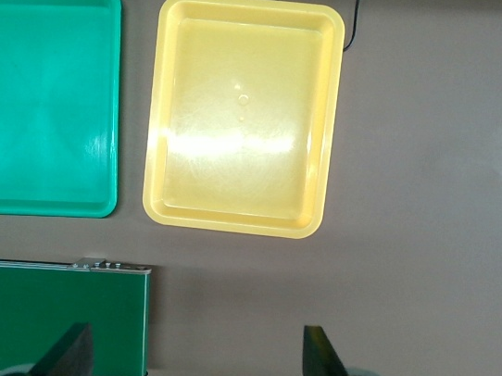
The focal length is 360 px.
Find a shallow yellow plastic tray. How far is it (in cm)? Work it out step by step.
Pixel: (247, 67)
Edge pixels: (152, 106), (333, 124)
Apparent size = sqrt((333 - 152)^2 + (124 - 106)^2) = 182 px
Physical size ≈ 26.1 cm
Depth = focal length * physical size / apparent size = 360 * 26.1 / 182 = 51.6 cm
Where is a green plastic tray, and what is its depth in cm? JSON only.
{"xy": [33, 46], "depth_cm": 54.0}
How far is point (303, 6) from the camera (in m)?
0.500
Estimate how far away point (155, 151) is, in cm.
52.3
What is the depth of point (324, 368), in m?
0.115
